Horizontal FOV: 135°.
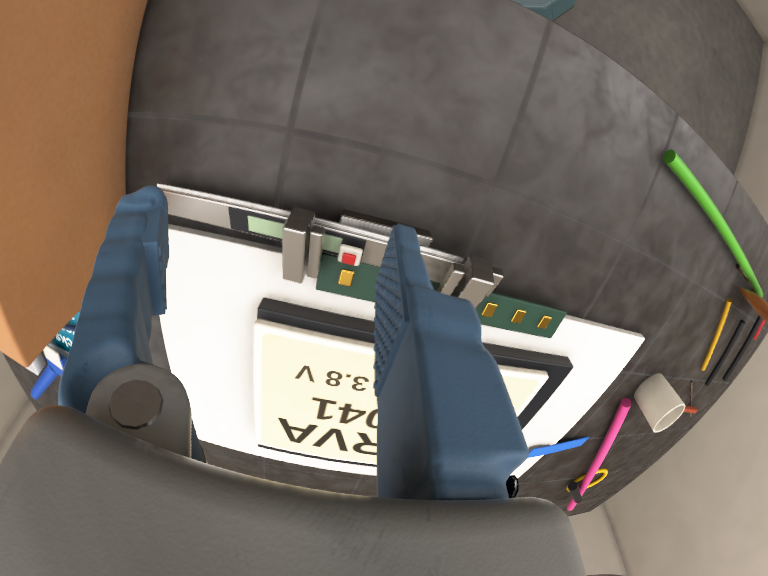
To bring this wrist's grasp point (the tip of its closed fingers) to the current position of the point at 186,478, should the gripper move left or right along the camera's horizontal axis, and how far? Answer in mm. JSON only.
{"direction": "left", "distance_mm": 21}

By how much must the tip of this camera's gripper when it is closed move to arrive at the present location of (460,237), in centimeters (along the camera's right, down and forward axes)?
(7.1, -3.1, 14.6)

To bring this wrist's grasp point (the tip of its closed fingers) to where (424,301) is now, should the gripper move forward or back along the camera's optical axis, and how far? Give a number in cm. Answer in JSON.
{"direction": "back", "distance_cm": 6.0}

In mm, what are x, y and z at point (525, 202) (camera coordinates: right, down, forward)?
(129, -78, 272)

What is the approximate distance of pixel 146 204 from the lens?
0.302ft

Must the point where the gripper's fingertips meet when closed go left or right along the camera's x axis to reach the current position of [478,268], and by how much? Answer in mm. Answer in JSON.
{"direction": "right", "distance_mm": 72}

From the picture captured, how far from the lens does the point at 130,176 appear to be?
0.796 feet

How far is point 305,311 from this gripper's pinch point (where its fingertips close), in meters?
0.18

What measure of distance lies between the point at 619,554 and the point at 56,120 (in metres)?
2.36

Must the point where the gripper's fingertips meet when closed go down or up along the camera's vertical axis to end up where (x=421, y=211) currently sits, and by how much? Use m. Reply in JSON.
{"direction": "up", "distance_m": 0.052}

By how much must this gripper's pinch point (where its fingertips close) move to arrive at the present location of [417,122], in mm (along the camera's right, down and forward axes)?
(28, -117, 93)

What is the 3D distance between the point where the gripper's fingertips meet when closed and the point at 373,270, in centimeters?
13.8

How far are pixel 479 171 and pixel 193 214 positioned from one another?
255mm

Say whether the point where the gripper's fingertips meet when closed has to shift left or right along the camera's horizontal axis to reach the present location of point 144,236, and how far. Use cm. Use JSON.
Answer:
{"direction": "left", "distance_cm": 7.2}

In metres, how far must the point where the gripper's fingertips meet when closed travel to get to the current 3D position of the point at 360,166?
0.14

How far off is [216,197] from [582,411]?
1.846 feet

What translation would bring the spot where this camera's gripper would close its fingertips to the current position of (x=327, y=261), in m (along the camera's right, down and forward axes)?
(-0.048, -0.008, 0.132)

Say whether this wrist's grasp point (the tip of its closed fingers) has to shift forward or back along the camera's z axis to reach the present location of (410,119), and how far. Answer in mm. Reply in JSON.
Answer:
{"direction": "forward", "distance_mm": 91}

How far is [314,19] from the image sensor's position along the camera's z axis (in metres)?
0.19

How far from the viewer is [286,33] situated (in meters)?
0.19
